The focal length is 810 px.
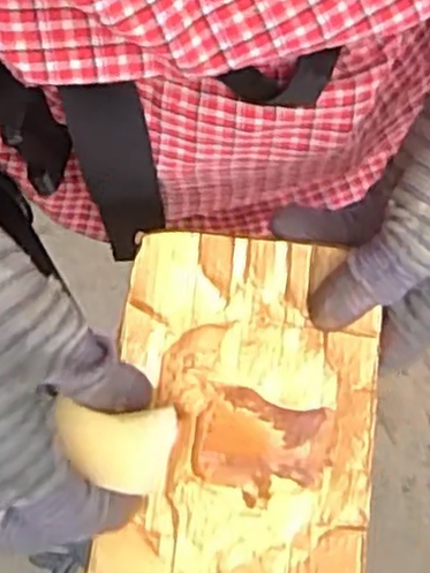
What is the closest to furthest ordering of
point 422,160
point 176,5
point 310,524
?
point 176,5
point 422,160
point 310,524

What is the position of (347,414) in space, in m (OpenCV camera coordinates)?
(0.055, 0.053, 0.339)

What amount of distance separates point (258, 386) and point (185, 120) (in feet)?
0.378

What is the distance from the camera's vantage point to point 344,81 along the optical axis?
0.317 metres

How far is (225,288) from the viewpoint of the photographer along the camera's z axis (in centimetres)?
34.8

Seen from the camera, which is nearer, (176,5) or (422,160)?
(176,5)

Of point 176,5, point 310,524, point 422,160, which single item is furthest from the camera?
point 310,524

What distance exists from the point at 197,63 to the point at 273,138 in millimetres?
85

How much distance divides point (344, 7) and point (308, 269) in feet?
0.404

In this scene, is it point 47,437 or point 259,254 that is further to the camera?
point 259,254

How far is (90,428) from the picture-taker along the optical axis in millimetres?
284

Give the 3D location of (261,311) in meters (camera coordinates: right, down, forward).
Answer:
(0.020, 0.011, 0.347)

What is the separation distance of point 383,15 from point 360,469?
0.181m

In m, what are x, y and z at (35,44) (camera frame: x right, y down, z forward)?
(-0.055, -0.075, 0.247)

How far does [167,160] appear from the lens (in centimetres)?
34.5

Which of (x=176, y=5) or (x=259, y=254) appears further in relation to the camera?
(x=259, y=254)

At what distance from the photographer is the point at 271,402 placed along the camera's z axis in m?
0.343

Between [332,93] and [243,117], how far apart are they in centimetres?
3.6

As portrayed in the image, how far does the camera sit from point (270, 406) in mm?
343

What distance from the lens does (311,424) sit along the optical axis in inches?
13.38

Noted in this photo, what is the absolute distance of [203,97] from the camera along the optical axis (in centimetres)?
32.1

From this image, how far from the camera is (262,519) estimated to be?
33.7 cm

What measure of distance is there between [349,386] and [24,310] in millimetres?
145
